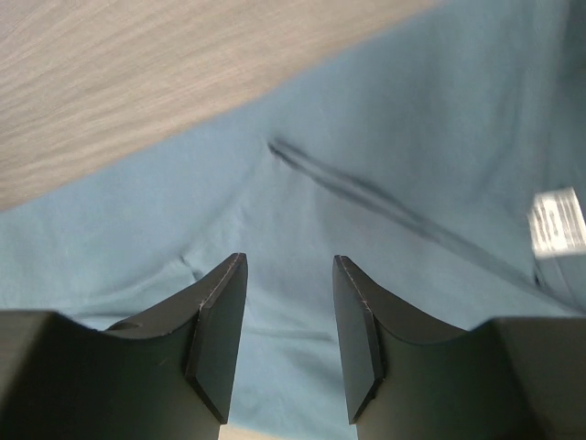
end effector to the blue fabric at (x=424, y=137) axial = 75 mm
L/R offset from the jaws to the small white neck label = 126 mm right
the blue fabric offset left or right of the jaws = 72 mm right
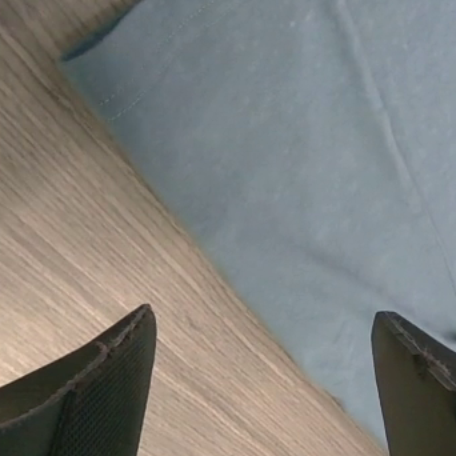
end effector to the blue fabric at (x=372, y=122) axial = 143 mm
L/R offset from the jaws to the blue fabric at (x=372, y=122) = 52 mm right
